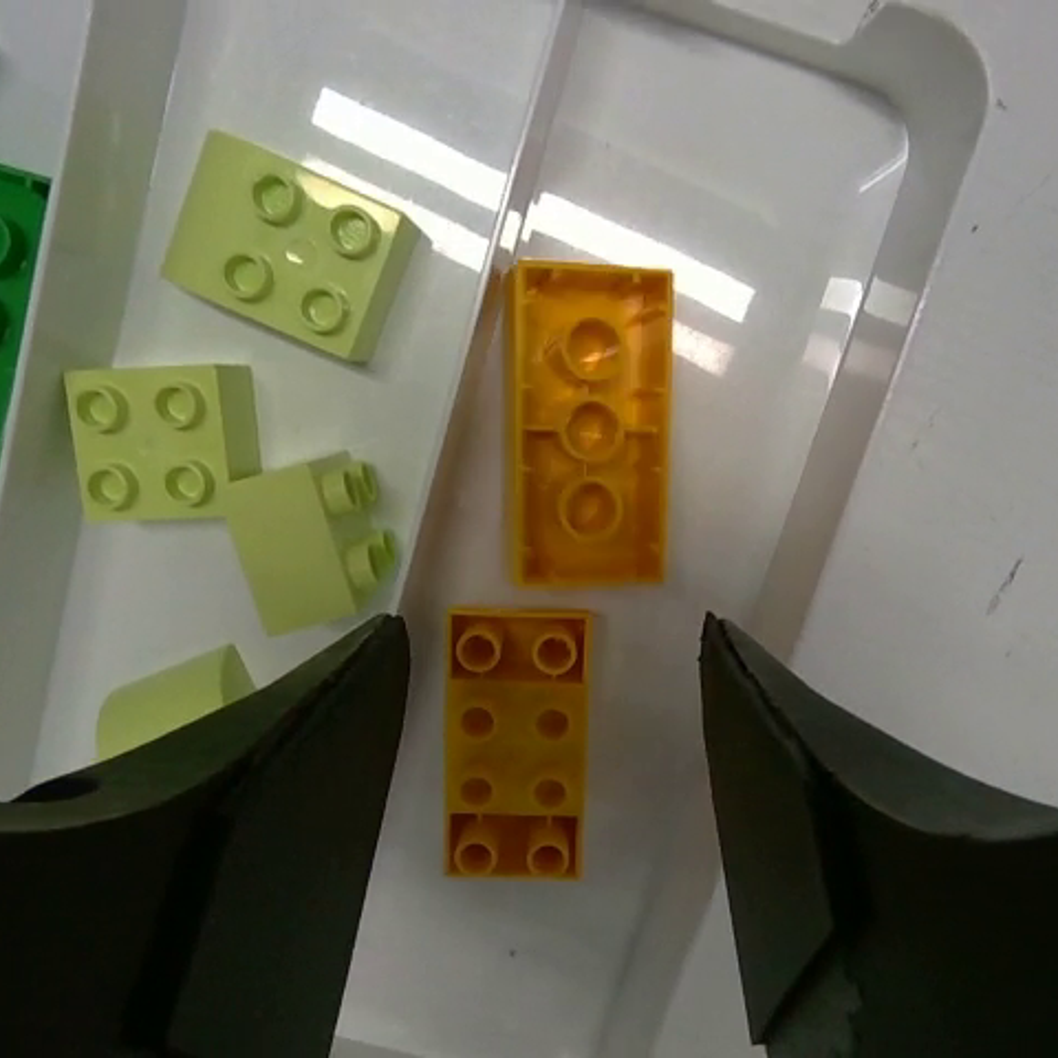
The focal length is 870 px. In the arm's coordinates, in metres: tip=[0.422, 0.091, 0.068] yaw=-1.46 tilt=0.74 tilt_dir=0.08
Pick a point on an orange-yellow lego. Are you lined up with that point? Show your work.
Orange-yellow lego: at (591, 325)
Spot straight below the gripper: (555, 595)
Error right in the picture ≈ 0.007 m
Error up in the picture ≈ 0.056 m
Picture right, in the arm's axes = (cos(yaw), sin(yaw)) = (cos(-1.46), sin(-1.46)) = (0.111, -0.994)
Picture up, in the arm's axes = (-sin(yaw), cos(yaw)) = (0.994, 0.111)
Move = error right × picture right + error up × picture up = 0.007 × (0.111, -0.994) + 0.056 × (0.994, 0.111) = (0.056, -0.001) m
New position = tip + move = (0.422, 0.091) + (0.056, -0.001) = (0.478, 0.090) m
Distance to move = √(0.056² + (-0.001)²) = 0.056 m
Lined up (within 0.02 m)? 0.056 ≥ 0.02, so no
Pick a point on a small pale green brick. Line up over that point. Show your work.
Small pale green brick: at (164, 435)
Spot straight below the gripper: (555, 595)
Error right in the picture ≈ -0.080 m
Error up in the picture ≈ 0.033 m
Picture right, in the arm's axes = (cos(yaw), sin(yaw)) = (cos(-1.46), sin(-1.46)) = (0.111, -0.994)
Picture up, in the arm's axes = (-sin(yaw), cos(yaw)) = (0.994, 0.111)
Move = error right × picture right + error up × picture up = -0.080 × (0.111, -0.994) + 0.033 × (0.994, 0.111) = (0.024, 0.083) m
New position = tip + move = (0.422, 0.091) + (0.024, 0.083) = (0.446, 0.174) m
Distance to move = √(0.024² + 0.083²) = 0.086 m
Lined up to begin with (within 0.02 m)? 0.086 ≥ 0.02, so no
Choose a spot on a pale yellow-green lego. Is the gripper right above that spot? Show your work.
Pale yellow-green lego: at (276, 243)
Spot straight below the gripper: (555, 595)
Error right in the picture ≈ -0.056 m
Error up in the picture ≈ 0.071 m
Picture right, in the arm's axes = (cos(yaw), sin(yaw)) = (cos(-1.46), sin(-1.46)) = (0.111, -0.994)
Picture up, in the arm's axes = (-sin(yaw), cos(yaw)) = (0.994, 0.111)
Move = error right × picture right + error up × picture up = -0.056 × (0.111, -0.994) + 0.071 × (0.994, 0.111) = (0.064, 0.064) m
New position = tip + move = (0.422, 0.091) + (0.064, 0.064) = (0.486, 0.155) m
Distance to move = √(0.064² + 0.064²) = 0.091 m
Lined up (within 0.02 m)? 0.091 ≥ 0.02, so no
